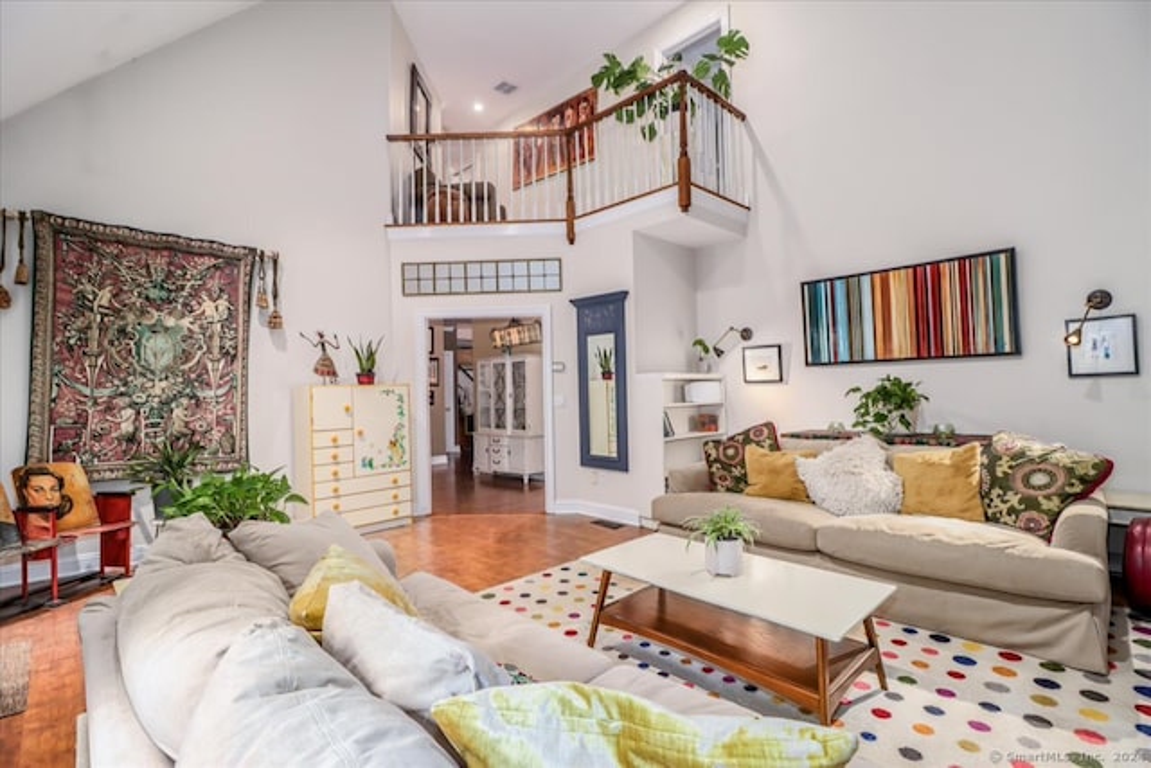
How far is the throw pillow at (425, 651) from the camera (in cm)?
94.6
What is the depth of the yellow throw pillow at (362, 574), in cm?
126.6
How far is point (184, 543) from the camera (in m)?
1.547
